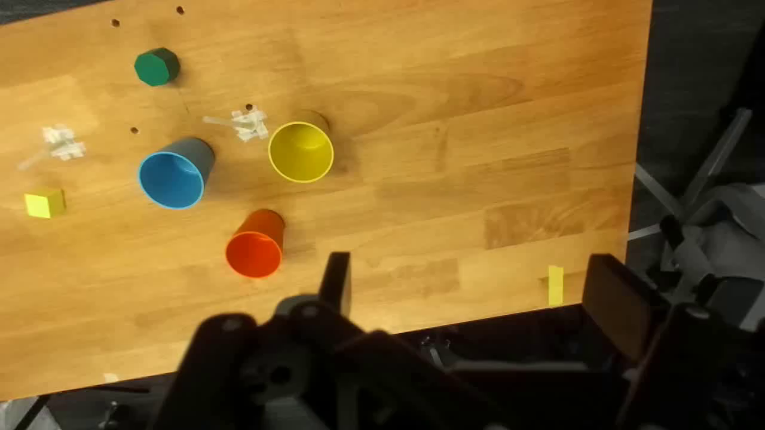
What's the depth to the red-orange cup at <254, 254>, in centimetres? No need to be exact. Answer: It's about 63 centimetres away.
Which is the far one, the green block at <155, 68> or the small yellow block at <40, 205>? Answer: Farther: the small yellow block
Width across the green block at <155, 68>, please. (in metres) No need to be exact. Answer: About 0.05 metres across.
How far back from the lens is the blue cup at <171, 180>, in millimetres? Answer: Depth: 590 millimetres.
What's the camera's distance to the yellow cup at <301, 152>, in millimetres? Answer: Depth: 593 millimetres.
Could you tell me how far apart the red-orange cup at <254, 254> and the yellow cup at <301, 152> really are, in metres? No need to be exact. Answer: My estimate is 0.16 metres.
